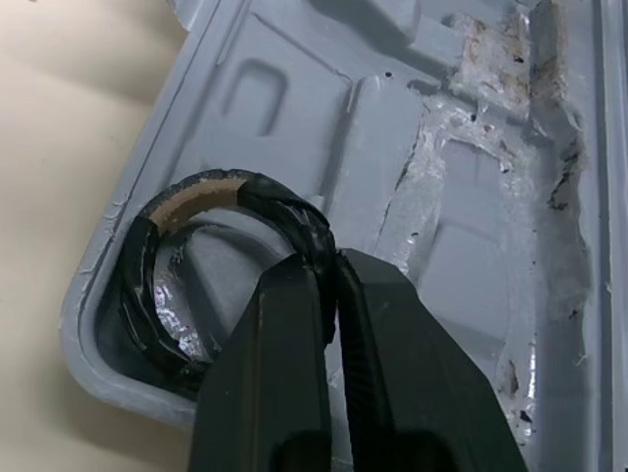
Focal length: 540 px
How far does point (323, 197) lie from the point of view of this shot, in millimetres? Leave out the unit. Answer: 127
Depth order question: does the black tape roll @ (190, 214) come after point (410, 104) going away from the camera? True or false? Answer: False
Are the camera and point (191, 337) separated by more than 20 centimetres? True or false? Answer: False
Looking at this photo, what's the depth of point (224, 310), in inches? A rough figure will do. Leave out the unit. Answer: 4
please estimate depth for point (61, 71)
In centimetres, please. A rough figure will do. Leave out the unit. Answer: 13
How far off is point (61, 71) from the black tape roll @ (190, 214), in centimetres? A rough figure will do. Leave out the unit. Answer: 6
